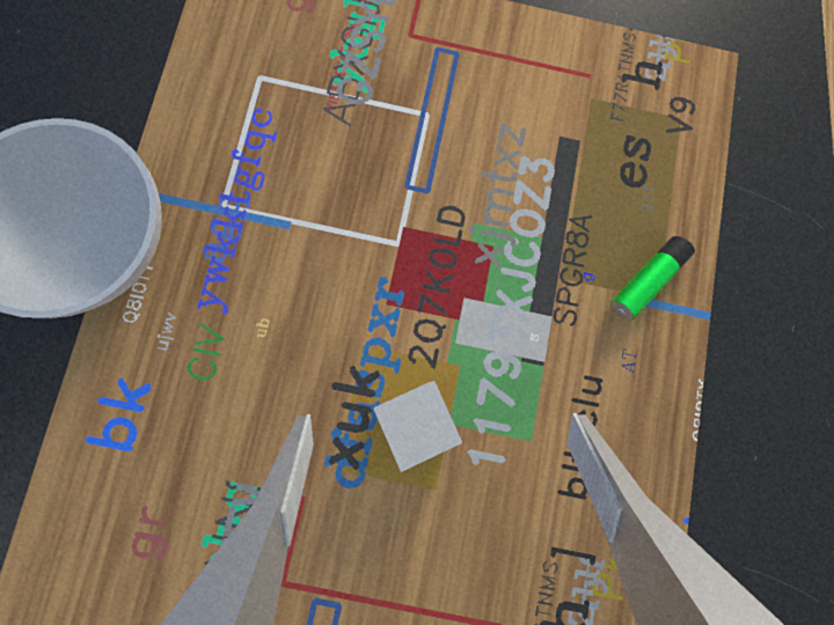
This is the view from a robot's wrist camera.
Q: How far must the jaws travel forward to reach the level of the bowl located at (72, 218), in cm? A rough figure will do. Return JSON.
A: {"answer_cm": 15}
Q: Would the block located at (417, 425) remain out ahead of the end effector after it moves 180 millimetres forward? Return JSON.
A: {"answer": false}
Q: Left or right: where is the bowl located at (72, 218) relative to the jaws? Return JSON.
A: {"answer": "left"}
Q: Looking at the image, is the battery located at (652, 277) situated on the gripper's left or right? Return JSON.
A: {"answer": "right"}
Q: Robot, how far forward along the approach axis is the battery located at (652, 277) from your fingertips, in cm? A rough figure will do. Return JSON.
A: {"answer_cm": 13}
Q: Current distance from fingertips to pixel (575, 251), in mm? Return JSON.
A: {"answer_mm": 175}
